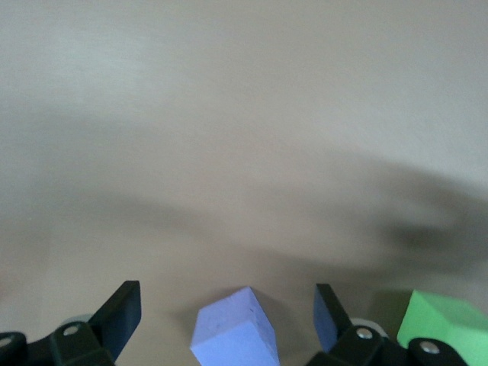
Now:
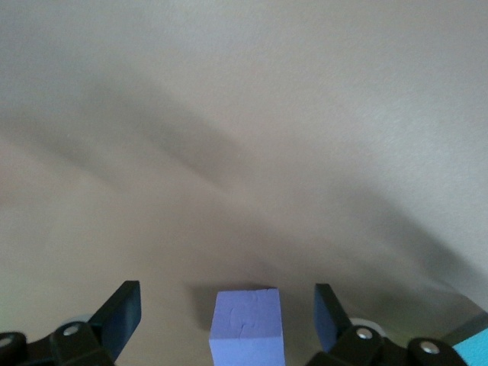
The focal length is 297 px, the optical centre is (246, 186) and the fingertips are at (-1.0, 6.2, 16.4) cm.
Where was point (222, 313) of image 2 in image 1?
[203, 323]
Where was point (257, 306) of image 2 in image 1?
[232, 306]
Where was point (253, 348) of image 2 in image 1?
[232, 341]
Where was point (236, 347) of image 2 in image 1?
[216, 345]
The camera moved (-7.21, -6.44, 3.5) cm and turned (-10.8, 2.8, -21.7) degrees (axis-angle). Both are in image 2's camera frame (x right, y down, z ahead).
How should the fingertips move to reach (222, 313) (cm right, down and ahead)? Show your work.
In image 1: (203, 323)
Lens distortion: small
Without the rotation = (203, 323) rotated by (10.8, -2.8, 21.7) degrees = (156, 236)
Shift in y = 236 − 313 = -77 px
Pixels from centre = 236 − 186 = 50 px
Depth = (focal length × move down − pixels from centre × move ahead) / shift = (297 × (-6.44) − 50 × 3.5) / (-77) = (-1912.68 − 175) / (-77) = -2087.68 / (-77) = 27.1 cm
Right of the camera = (x − centre x) × depth / focal length = (222 − 246) × 27.1 / 297 = -2.2 cm
Down from the camera = (y − centre y) × depth / focal length = (313 − 186) × 27.1 / 297 = 11.6 cm
From the fingertips = (right, down, depth) − fingertips = (-2.2, 11.6, 27.1) − (-1.0, 6.2, 16.4) = (-1.2, 5.4, 10.7) cm
Between the fingers? no
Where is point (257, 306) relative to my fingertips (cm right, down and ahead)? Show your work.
In image 1: (232, 306)
Lens distortion: small
Without the rotation = (232, 306) rotated by (10.8, -2.8, 21.7) degrees = (188, 231)
Shift in y = 231 − 306 = -75 px
Pixels from centre = 231 − 186 = 45 px
Depth = (focal length × move down − pixels from centre × move ahead) / shift = (297 × (-6.44) − 45 × 3.5) / (-75) = (-1912.68 − 157.5) / (-75) = -2070.18 / (-75) = 27.6 cm
Right of the camera ≈ 1.0 cm
Down from the camera ≈ 11.3 cm
From the fingertips = (right, down, depth) − fingertips = (1.0, 11.3, 27.6) − (-1.0, 6.2, 16.4) = (2.0, 5.1, 11.2) cm
Between the fingers? no
